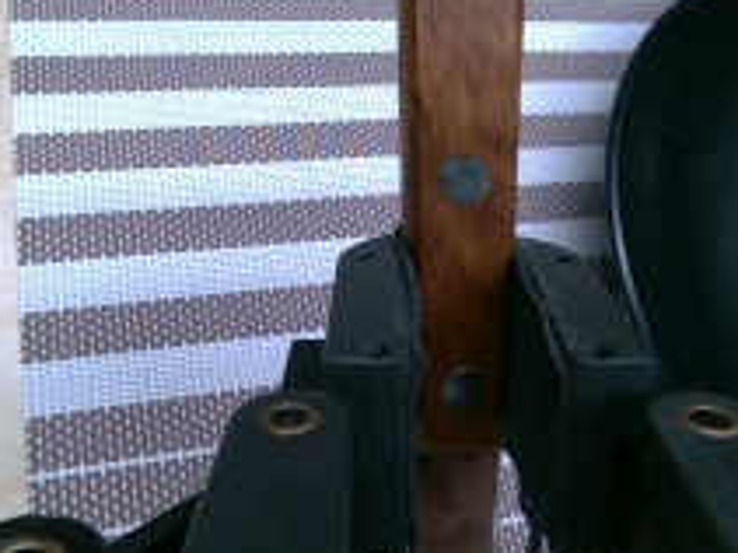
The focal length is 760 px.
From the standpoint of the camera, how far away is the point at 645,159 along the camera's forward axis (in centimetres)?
18.7

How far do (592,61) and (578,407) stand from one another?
17.5 cm

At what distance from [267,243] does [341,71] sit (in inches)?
2.21

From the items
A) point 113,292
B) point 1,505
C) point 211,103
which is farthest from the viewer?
point 211,103

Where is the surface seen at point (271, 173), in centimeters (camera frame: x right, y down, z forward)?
(-2.4, -2.6, 18.9)

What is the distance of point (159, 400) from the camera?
0.162 meters

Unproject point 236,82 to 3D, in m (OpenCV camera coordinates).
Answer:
(-0.034, -0.051, 0.198)

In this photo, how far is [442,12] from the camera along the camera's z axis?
89 millimetres

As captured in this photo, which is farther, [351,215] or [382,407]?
[351,215]

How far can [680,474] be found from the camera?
0.064 meters

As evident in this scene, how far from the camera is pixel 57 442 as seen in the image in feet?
0.508

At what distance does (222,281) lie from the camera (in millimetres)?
175

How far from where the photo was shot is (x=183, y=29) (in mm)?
202

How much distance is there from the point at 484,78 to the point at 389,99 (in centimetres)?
11.7

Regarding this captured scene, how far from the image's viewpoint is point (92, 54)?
19.3 centimetres

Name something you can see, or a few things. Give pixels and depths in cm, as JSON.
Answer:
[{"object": "wooden handle", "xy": [459, 110], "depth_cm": 9.2}, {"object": "striped placemat", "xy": [180, 110], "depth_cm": 19.1}]

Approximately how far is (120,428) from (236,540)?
0.359 ft

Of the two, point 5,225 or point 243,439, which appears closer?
point 243,439
